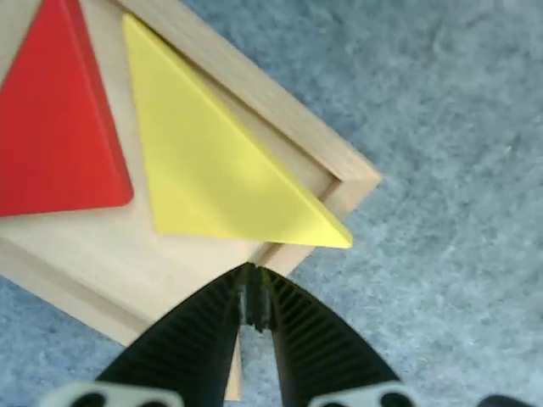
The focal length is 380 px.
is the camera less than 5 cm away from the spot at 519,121 No.
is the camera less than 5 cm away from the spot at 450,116 No.
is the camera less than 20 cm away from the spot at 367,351 Yes.
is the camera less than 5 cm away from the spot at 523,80 No.
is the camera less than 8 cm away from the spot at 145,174 No.
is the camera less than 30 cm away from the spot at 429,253 Yes.
